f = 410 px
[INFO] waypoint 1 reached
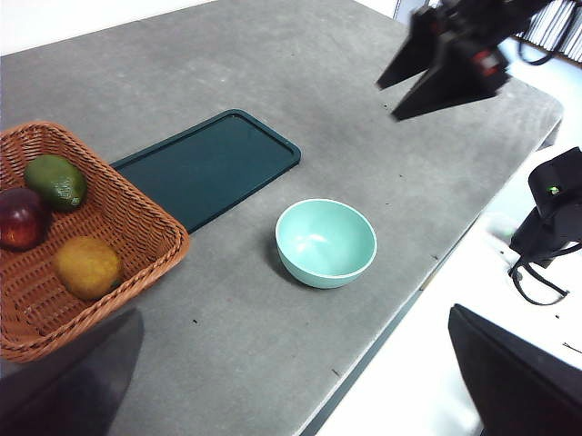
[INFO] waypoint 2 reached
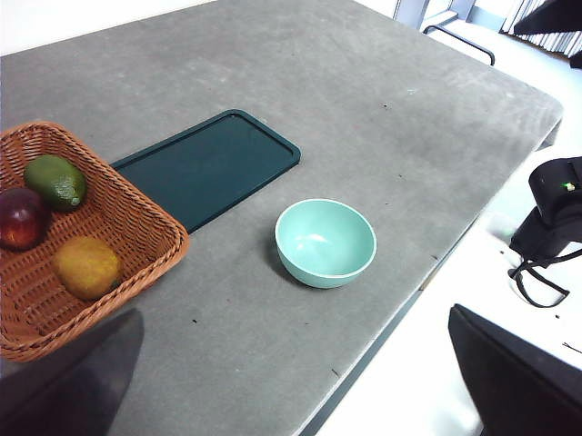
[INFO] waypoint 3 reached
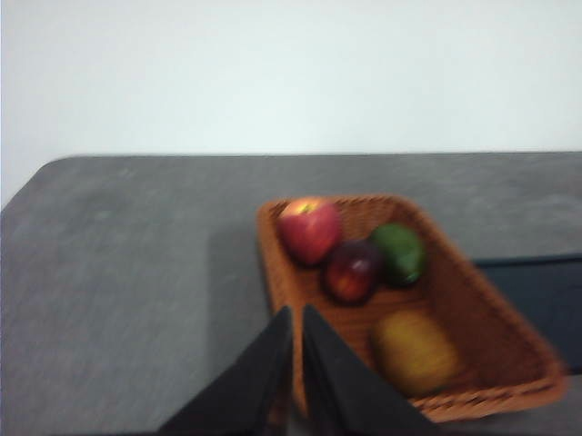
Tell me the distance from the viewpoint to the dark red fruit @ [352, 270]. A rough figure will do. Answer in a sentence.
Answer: It's roughly 39 centimetres from the lens.
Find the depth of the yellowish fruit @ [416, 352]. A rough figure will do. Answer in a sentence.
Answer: It's about 31 centimetres away.
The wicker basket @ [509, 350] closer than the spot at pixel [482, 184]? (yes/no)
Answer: Yes.
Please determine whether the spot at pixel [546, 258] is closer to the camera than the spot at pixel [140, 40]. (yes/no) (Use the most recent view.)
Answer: Yes.
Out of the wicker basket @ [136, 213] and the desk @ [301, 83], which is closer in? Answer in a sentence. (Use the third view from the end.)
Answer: That's the wicker basket.
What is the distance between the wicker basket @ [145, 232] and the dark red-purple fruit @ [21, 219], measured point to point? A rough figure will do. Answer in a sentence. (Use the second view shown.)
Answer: It comes to 12 centimetres.
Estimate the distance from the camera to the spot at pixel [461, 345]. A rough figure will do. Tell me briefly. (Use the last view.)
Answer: Somewhere near 37 centimetres.
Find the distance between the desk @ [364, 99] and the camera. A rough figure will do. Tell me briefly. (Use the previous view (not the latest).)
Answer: Looks like 80 centimetres.
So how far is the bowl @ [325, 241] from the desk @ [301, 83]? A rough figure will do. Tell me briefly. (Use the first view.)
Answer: Around 40 centimetres, point to point.
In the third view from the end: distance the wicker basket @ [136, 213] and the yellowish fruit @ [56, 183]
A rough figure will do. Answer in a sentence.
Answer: It's about 10 centimetres.
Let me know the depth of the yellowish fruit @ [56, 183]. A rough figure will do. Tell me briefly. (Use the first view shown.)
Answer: Around 47 centimetres.
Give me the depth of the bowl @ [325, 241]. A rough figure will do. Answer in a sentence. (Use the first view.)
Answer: Its depth is about 53 centimetres.
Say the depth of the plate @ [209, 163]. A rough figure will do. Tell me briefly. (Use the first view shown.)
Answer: Approximately 61 centimetres.
